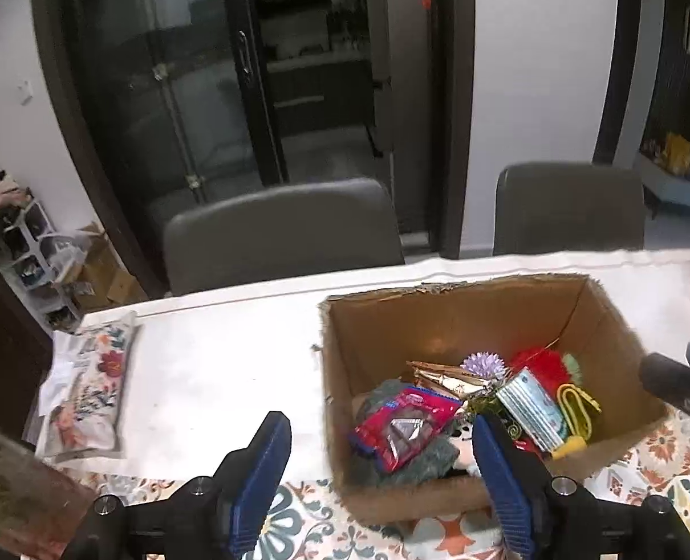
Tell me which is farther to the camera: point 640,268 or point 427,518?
point 640,268

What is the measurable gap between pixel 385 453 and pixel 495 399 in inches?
4.21

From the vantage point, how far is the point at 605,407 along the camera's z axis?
0.227 meters

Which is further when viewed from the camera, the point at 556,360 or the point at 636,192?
the point at 636,192

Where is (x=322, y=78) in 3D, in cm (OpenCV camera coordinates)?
(-23.3, -175.1, 268.2)

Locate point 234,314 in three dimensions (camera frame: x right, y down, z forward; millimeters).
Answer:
(-159, 46, 486)

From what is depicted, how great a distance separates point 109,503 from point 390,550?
0.900 feet

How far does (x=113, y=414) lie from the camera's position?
0.360 metres

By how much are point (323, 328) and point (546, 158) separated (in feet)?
4.547

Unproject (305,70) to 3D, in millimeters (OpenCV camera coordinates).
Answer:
(-374, -1816, 2625)

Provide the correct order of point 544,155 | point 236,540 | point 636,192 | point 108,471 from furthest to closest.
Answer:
point 544,155 → point 636,192 → point 108,471 → point 236,540

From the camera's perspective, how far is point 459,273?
48.4 centimetres

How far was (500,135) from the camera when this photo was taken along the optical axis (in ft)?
3.812

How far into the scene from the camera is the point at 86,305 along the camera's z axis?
1.357 metres

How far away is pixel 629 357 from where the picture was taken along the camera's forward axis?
0.199 m

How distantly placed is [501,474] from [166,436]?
0.399m

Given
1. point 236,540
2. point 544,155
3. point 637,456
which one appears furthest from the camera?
point 544,155

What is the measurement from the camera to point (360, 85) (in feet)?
8.901

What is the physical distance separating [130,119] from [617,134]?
126.73 inches

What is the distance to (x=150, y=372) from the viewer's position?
1.403 ft

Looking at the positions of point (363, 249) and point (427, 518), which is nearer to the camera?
point (427, 518)

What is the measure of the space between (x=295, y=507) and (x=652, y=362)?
1.032 feet

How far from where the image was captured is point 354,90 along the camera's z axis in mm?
2748
